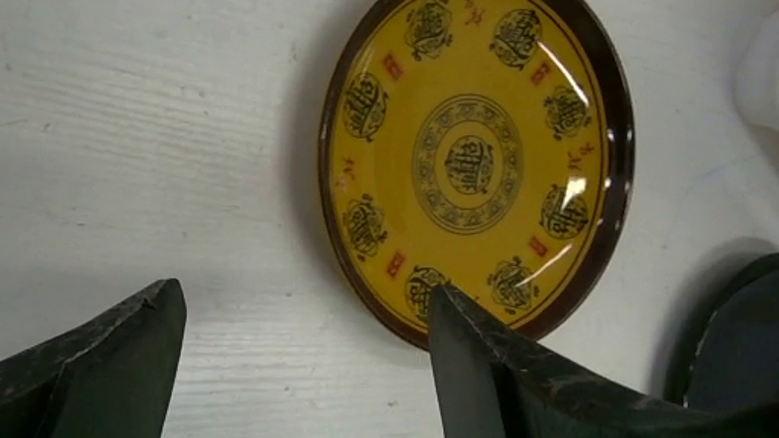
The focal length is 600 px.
The distance between the lens and the yellow patterned plate @ 476,151 is 9.3 in.
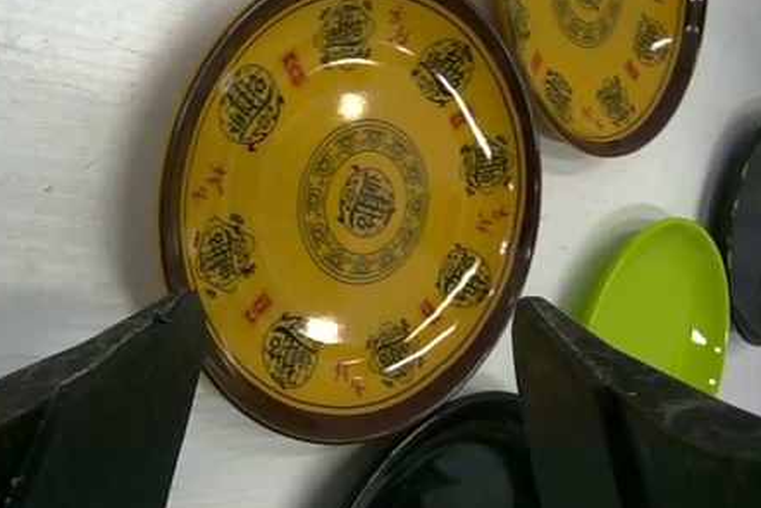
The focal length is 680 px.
The distance between the lens and the yellow patterned plate @ 352,179 is 8.7 in.
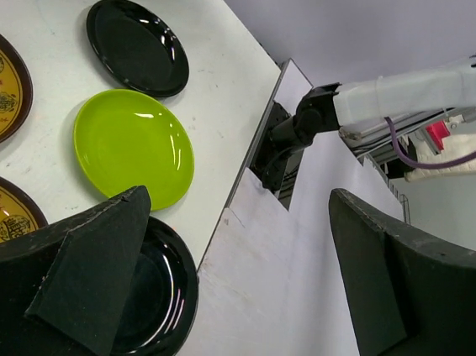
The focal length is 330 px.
The distance between the lens and the green plate @ 131,142 is 15.2 in.
